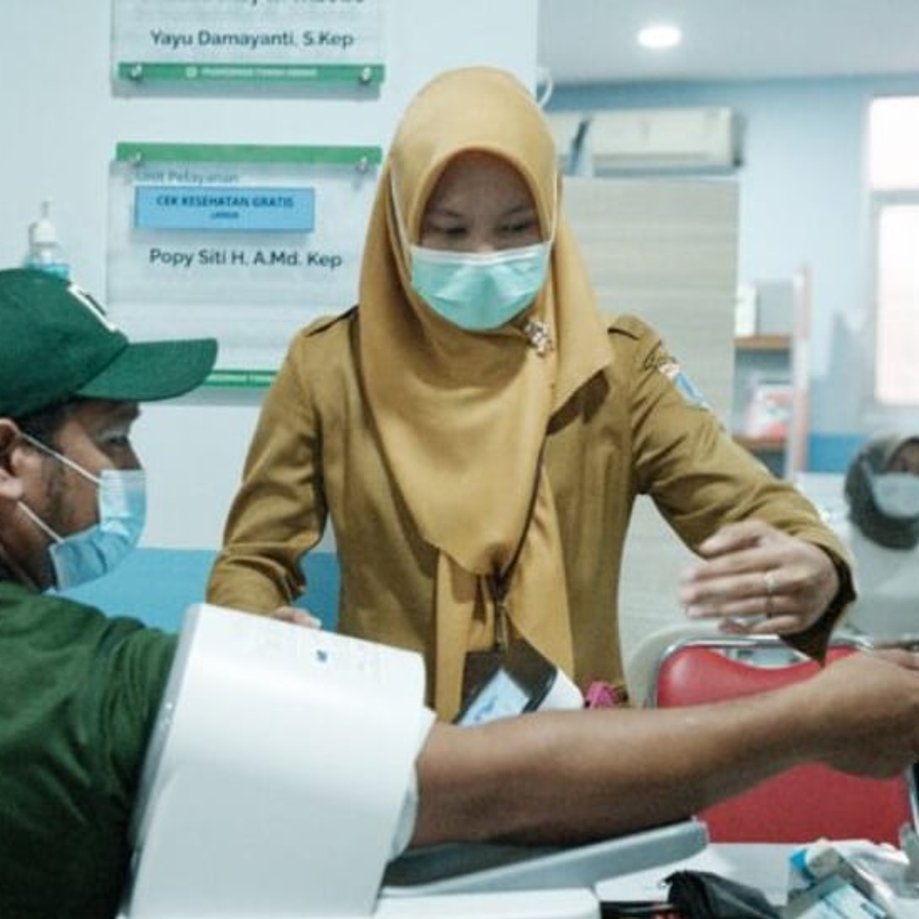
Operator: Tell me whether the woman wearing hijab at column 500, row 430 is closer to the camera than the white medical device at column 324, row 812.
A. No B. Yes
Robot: A. No
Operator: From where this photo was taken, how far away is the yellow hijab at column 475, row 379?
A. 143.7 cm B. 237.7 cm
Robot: B. 237.7 cm
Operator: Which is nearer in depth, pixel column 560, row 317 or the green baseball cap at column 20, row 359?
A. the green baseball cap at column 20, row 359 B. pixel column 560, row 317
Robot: A. the green baseball cap at column 20, row 359
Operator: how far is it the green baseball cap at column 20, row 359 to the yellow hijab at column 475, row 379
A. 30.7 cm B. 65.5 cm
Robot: B. 65.5 cm
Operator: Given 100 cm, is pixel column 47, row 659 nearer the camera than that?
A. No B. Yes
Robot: A. No
